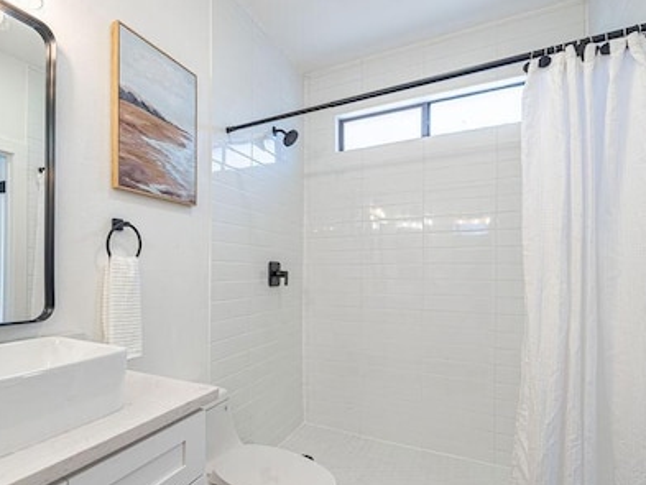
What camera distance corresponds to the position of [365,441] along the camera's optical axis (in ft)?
8.48

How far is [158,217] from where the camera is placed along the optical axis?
58.0 inches

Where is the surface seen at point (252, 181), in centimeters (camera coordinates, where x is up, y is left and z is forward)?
(34, 42, 217)

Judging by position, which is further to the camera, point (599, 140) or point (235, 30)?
point (235, 30)

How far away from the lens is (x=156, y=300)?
1.45 metres

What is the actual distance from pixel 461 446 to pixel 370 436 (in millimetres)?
534

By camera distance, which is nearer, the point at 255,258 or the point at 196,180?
the point at 196,180

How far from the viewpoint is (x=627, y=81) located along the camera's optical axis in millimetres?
1509

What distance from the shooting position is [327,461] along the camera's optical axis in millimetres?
2287

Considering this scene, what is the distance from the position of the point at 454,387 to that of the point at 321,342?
2.83 feet

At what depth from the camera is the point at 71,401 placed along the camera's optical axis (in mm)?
666

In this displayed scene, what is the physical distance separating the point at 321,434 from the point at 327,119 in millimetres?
2184

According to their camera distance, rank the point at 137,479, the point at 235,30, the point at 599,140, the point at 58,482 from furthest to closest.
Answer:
1. the point at 235,30
2. the point at 599,140
3. the point at 137,479
4. the point at 58,482

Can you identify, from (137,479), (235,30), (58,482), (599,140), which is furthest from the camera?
(235,30)

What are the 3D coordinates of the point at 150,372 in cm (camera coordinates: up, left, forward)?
(-51, 68, 139)

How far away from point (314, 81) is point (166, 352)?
2221mm

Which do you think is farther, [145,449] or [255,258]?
[255,258]

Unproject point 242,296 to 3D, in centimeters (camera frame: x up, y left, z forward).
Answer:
(-30, 46, 205)

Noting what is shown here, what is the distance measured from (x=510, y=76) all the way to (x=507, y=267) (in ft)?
3.51

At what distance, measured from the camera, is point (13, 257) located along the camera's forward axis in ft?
3.10

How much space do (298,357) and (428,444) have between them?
0.96m

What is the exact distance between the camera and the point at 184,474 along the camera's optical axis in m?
0.84

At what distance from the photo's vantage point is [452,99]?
268 centimetres
